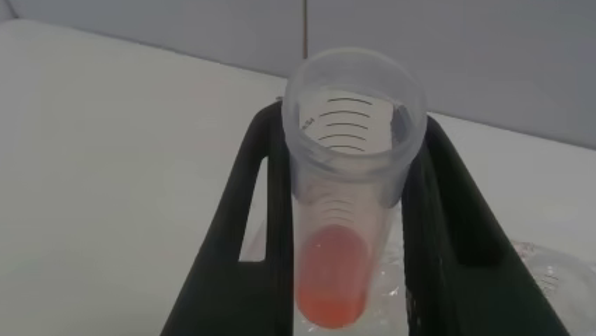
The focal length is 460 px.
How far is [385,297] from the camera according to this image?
0.957ft

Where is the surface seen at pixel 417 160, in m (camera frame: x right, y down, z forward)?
(0.028, -0.002, 0.104)

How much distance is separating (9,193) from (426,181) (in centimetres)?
38.1

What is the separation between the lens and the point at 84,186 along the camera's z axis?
376mm

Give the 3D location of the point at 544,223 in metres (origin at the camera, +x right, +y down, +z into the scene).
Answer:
(0.185, 0.041, 0.337)

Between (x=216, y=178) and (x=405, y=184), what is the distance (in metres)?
0.283

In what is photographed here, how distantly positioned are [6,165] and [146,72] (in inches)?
6.37

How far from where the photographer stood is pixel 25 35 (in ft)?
1.789

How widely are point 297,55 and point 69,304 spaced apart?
28.8cm

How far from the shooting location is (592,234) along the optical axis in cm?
32.8

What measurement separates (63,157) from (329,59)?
35.4 centimetres

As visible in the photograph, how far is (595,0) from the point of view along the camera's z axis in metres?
0.309

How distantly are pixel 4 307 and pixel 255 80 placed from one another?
0.287 m

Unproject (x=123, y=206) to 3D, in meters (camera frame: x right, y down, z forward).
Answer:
(-0.137, 0.030, 0.361)

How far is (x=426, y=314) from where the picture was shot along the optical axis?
3.28 inches

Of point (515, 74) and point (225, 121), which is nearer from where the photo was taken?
point (515, 74)

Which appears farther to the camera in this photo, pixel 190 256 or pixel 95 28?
pixel 95 28

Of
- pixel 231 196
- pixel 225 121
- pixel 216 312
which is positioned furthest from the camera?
pixel 225 121

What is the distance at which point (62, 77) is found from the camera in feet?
1.587

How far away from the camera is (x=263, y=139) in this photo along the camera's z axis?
116mm

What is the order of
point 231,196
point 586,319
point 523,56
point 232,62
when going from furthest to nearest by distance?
point 232,62
point 523,56
point 586,319
point 231,196

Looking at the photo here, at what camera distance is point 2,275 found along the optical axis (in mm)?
322

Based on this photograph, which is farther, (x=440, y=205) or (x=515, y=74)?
(x=515, y=74)
